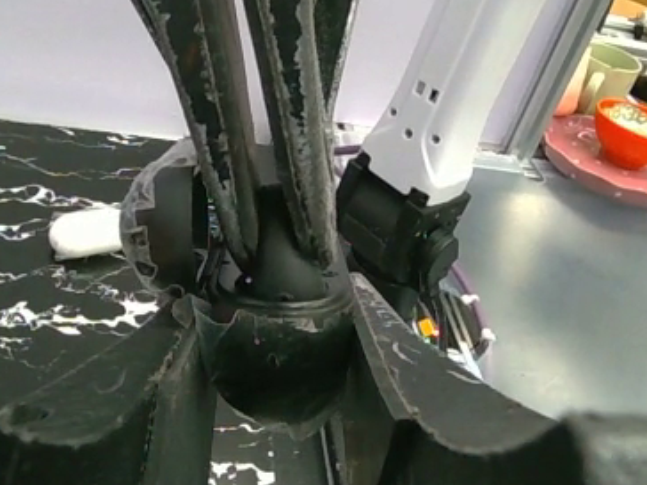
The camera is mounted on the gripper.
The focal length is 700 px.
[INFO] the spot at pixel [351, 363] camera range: 0.110 m.
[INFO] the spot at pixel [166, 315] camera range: 0.114 m.
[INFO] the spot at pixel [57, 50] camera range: 0.692 m.
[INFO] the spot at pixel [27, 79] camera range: 0.706 m.
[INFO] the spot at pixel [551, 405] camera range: 0.551 m.
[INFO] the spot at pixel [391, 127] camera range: 0.450 m.
